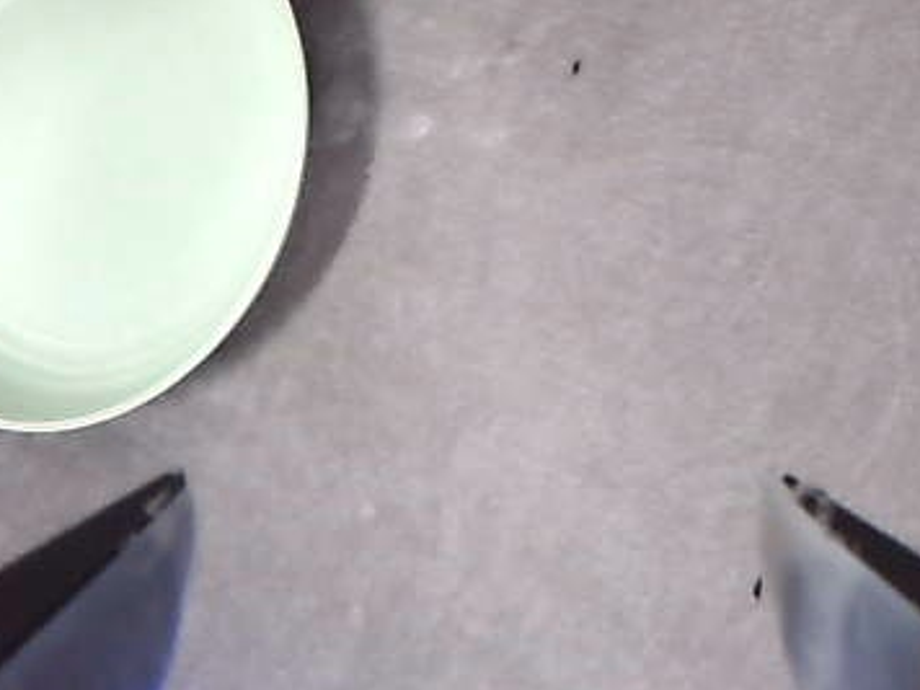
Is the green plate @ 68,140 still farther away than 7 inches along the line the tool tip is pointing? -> yes
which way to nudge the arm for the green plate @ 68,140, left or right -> left
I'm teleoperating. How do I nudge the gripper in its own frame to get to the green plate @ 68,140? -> left: 6.2 inches, down: 1.4 inches, forward: 12.4 inches
